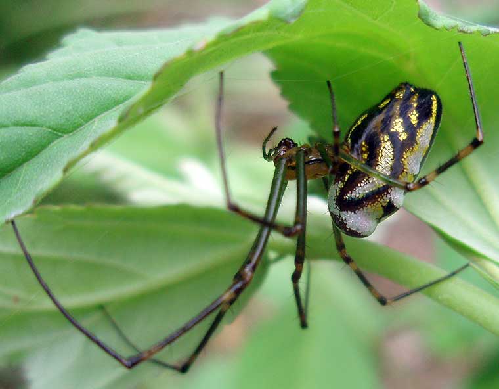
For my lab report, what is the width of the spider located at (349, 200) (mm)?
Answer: ~21 millimeters
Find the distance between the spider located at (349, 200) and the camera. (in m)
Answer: ~0.066 meters
